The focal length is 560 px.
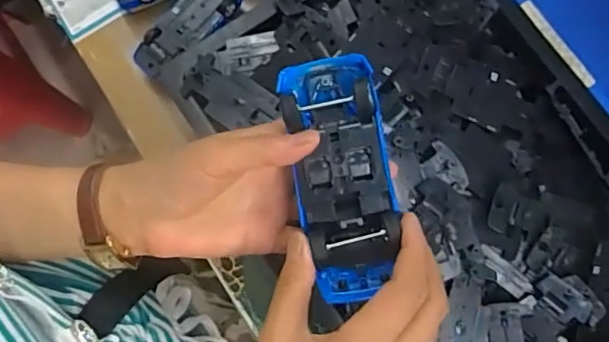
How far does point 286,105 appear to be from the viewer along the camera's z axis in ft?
1.018

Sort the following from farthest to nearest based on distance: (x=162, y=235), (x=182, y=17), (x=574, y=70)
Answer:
(x=182, y=17)
(x=574, y=70)
(x=162, y=235)

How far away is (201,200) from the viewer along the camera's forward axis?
0.297m

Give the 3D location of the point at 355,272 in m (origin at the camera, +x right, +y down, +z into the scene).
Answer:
(0.029, 0.059, 0.325)

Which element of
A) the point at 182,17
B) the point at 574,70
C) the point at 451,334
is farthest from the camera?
the point at 182,17

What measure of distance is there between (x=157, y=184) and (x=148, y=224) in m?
0.025

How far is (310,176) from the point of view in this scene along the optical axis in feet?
1.013

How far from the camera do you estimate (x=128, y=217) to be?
0.304 m

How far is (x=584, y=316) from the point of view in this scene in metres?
0.475

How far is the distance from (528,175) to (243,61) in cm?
28.1

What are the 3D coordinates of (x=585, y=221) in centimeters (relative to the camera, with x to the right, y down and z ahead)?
(24.9, 4.5, 50.3)

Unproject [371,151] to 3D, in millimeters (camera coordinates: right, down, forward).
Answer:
(36, -11, 306)

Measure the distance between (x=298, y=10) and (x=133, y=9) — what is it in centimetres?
22.0

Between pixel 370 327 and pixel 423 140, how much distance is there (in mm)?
245

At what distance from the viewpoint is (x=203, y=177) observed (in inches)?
11.33

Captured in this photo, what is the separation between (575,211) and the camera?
0.505 metres

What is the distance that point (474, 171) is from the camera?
49.7 centimetres

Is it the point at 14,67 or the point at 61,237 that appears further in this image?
the point at 14,67

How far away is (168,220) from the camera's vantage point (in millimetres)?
302

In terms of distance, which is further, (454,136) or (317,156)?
(454,136)

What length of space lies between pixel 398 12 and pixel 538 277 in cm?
26.8

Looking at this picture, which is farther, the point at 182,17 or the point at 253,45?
the point at 182,17

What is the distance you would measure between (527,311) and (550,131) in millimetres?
164
